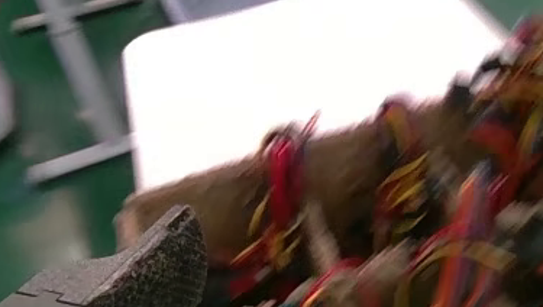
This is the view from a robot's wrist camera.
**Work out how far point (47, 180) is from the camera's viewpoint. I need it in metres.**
Close to 1.924 m.

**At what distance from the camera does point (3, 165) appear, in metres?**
The depth is 2.022 m.

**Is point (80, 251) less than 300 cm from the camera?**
yes

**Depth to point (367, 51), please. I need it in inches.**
It's 37.5 in away.

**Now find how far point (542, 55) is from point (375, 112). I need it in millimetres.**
Straight line: 125 mm.

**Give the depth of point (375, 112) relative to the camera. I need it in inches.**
Estimated at 16.7 in.

